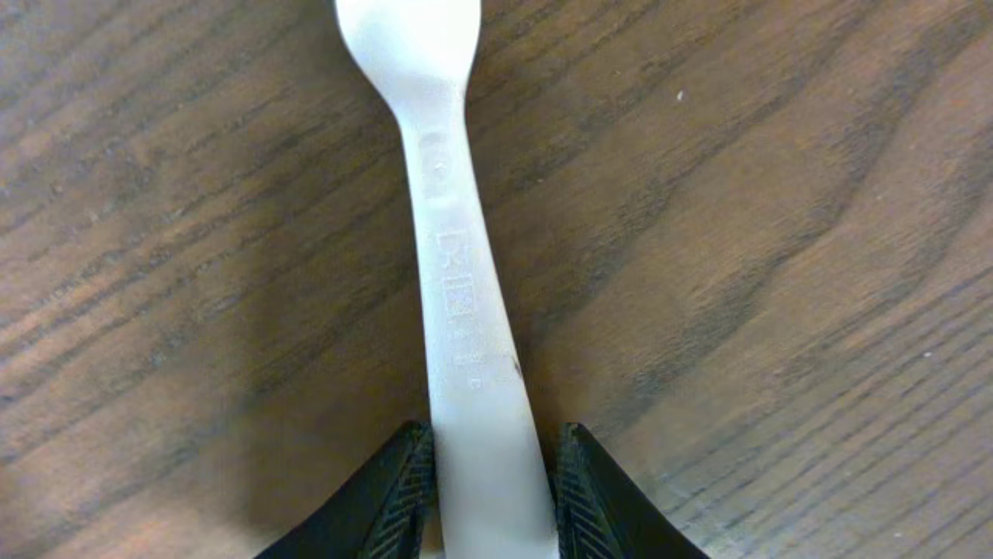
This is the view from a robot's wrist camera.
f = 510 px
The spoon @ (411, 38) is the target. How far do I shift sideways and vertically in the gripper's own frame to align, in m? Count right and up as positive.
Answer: (-0.014, 0.073)
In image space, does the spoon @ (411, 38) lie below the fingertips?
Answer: no
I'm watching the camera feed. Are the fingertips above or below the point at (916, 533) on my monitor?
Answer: above
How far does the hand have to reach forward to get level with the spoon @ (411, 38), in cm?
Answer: 2.8
